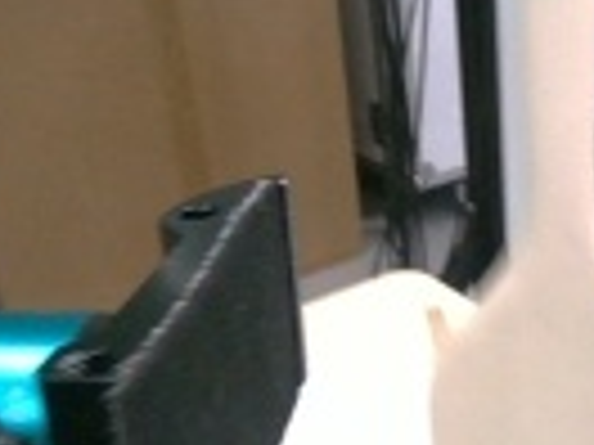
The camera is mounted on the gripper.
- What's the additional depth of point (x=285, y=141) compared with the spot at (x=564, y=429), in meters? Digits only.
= 2.04
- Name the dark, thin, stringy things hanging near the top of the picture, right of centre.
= Black cables
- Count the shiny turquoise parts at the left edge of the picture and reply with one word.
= One
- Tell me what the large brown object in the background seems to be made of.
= It seems to be made of cardboard.
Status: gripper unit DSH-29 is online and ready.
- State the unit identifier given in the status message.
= DSH-29
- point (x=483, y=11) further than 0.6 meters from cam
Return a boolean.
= true
